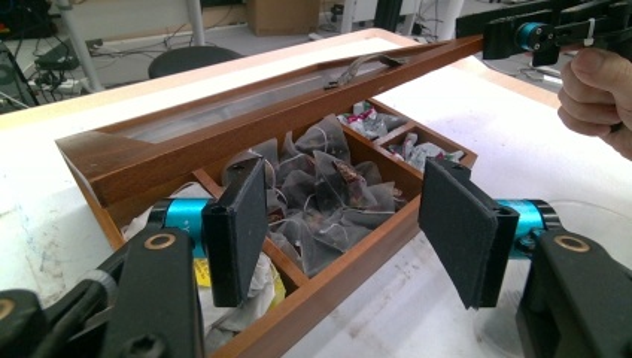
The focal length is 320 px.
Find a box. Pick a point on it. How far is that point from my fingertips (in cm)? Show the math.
Where the fingertips would meet: pixel (343, 200), depth ~ 11.4 cm
Box: pixel (277, 17), depth ~ 249.8 cm
Forward = object depth - fingertip depth = 249.8 - 11.4 = 238.4 cm
Right of the fingertips ~ -30.6 cm
Down from the fingertips ~ -126.1 cm
Straight-line distance = sqrt(forward**2 + right**2 + down**2) = sqrt(238.4**2 + (-30.6)**2 + (-126.1)**2) = 271.4 cm
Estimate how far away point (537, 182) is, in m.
0.339
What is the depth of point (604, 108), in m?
0.246
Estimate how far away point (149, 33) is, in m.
2.275
